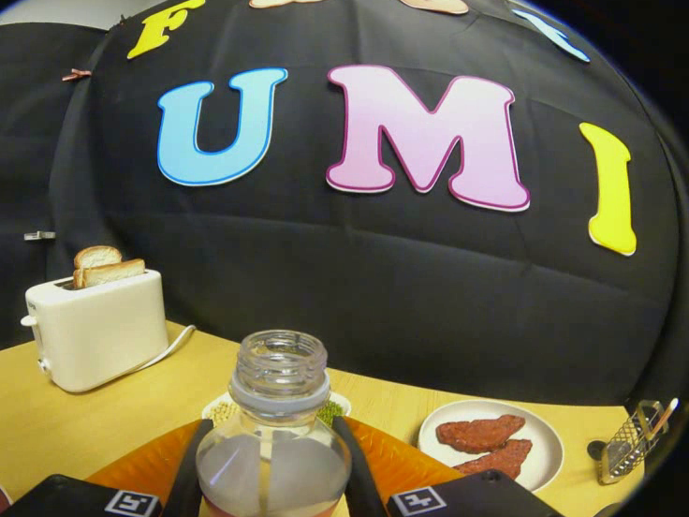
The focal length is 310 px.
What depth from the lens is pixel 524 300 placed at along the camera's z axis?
446 millimetres

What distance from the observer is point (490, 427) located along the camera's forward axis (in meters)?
0.32

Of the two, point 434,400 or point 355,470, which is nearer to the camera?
point 355,470

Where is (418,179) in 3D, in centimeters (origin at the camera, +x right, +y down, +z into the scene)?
(12.2, -14.4, 46.6)

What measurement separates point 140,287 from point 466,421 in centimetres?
51.9

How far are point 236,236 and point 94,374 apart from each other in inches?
14.53

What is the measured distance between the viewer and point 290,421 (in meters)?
0.08

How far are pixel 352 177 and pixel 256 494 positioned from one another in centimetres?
48.5

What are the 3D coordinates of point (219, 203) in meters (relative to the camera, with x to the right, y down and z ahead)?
(-0.232, -0.126, 0.545)

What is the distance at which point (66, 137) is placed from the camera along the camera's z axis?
2.106ft

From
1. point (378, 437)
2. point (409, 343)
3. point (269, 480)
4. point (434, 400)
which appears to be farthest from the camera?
point (409, 343)

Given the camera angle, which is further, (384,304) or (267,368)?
(384,304)

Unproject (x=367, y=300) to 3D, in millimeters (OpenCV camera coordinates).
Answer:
(39, 77, 499)

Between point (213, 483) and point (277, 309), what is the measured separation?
476 millimetres

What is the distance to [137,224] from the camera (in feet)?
2.01

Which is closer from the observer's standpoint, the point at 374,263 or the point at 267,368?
the point at 267,368

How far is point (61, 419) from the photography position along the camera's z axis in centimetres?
20.2

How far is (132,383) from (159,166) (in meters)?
0.53

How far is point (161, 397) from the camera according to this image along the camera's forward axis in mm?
318

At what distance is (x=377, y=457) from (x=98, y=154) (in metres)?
1.01

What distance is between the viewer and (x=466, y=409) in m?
0.36

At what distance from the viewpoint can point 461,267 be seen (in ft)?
1.52

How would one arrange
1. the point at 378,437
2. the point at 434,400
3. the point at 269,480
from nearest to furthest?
the point at 269,480, the point at 378,437, the point at 434,400
